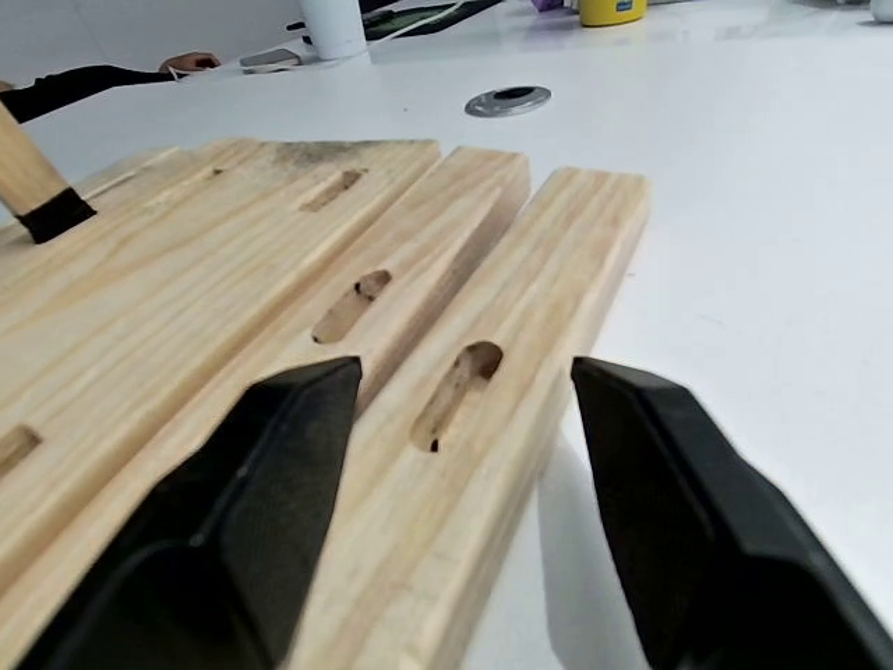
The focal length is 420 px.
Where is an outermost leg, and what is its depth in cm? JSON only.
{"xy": [530, 323], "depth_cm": 10.5}
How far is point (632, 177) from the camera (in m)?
0.15
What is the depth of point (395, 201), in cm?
16.1
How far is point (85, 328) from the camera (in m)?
0.13
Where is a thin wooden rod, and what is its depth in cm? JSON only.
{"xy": [25, 168], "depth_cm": 17.7}
